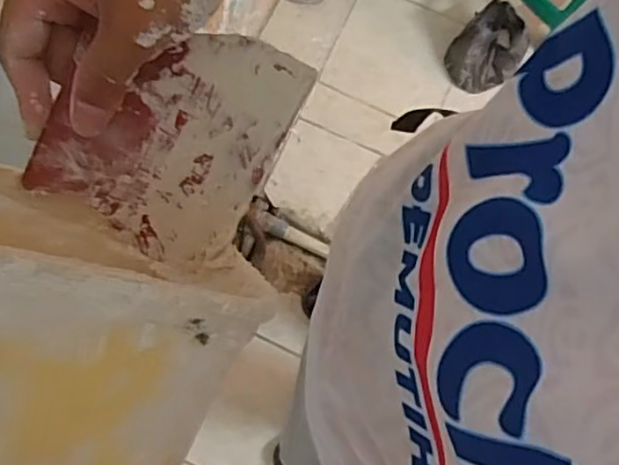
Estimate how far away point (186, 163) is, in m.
0.31
